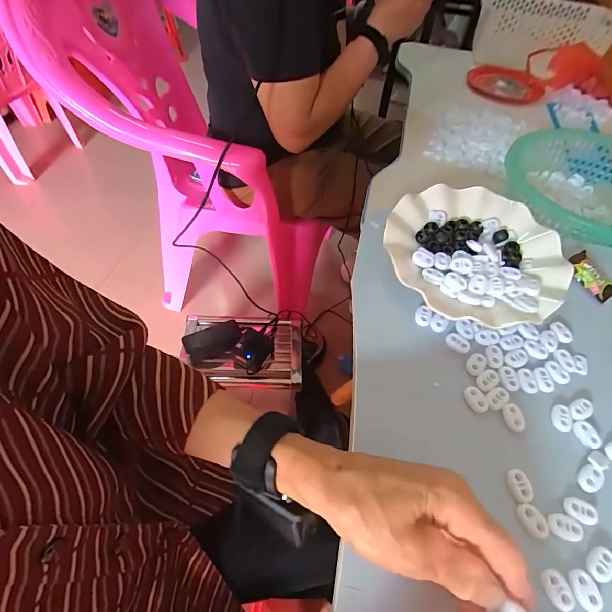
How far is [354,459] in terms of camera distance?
222mm

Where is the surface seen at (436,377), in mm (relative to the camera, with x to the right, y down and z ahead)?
(112, 62, 320)

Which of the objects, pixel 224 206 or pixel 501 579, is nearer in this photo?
pixel 501 579

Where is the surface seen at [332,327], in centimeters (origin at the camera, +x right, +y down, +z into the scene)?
(8.6, 7.0, 120.4)

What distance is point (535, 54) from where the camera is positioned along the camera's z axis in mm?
771

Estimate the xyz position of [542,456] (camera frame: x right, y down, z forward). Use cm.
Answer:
(18.1, 11.5, 28.4)

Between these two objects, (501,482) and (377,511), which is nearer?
(377,511)

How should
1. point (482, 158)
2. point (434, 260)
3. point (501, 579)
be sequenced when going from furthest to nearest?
point (482, 158)
point (434, 260)
point (501, 579)

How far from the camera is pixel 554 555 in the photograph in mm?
247

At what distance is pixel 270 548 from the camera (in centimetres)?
41.3

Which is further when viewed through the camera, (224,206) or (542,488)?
(224,206)

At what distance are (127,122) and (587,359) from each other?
781mm

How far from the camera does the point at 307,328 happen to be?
1.148 meters

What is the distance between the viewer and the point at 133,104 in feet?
2.916

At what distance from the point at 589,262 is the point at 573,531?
0.845ft

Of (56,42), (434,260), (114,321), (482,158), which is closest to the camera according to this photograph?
(114,321)

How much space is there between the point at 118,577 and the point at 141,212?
2.091 metres

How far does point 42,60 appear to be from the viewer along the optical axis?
0.664m

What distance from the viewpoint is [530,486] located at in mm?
267

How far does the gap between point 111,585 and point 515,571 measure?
0.873 ft

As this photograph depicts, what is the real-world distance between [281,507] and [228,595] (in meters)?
0.207

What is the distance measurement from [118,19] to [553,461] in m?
1.297

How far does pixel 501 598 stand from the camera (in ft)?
0.640
